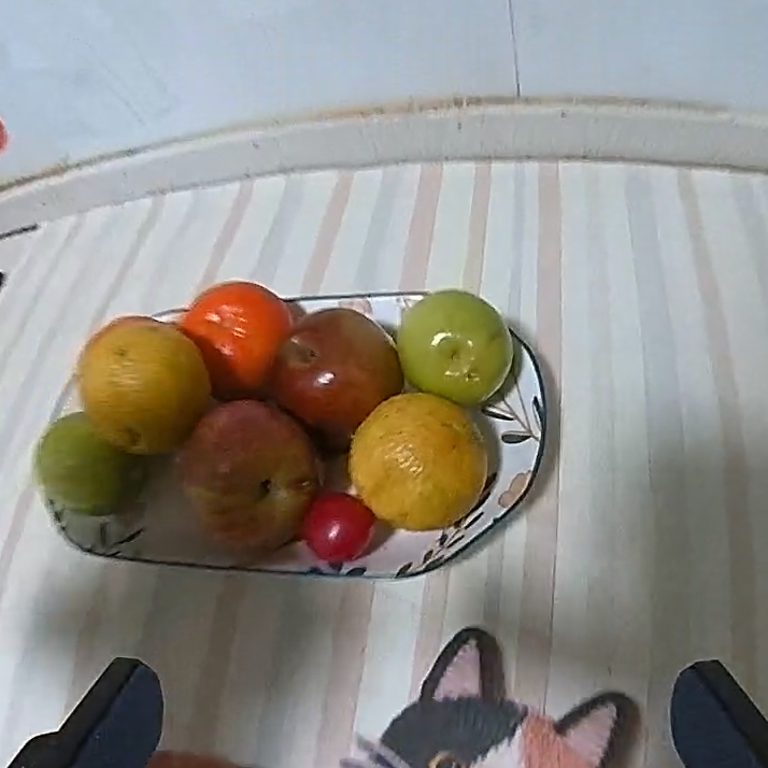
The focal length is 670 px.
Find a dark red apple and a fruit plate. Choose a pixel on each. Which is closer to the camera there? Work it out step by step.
Dark red apple: at (247, 461), depth: about 26.8 cm
Fruit plate: at (158, 529), depth: about 32.5 cm
Depths: 26.8 < 32.5
Closer to the camera: dark red apple
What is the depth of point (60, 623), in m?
0.322
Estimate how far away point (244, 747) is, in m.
0.278
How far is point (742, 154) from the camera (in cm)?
38.3
